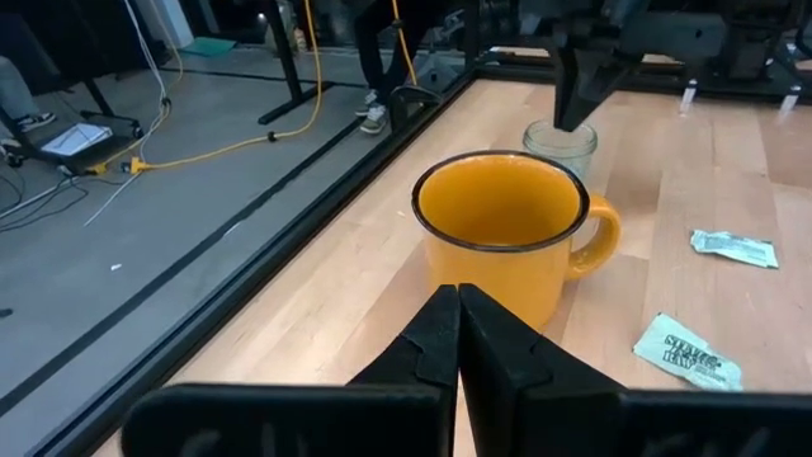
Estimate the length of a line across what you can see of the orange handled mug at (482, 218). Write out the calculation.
Real size: about 15.0 cm
Edges: (414, 189), (597, 268)
Apparent size = sqrt((597 - 414)^2 + (268 - 189)^2) = 199 px
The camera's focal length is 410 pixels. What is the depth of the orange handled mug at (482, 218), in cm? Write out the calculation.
Depth = focal length * real size / apparent size = 410 * 15.0 / 199 = 30.9 cm
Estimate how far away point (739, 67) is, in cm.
52.9
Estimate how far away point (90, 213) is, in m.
2.185
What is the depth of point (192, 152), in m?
2.669
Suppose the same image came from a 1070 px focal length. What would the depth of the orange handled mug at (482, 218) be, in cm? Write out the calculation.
Depth = focal length * real size / apparent size = 1070 * 15.0 / 199 = 80.7 cm
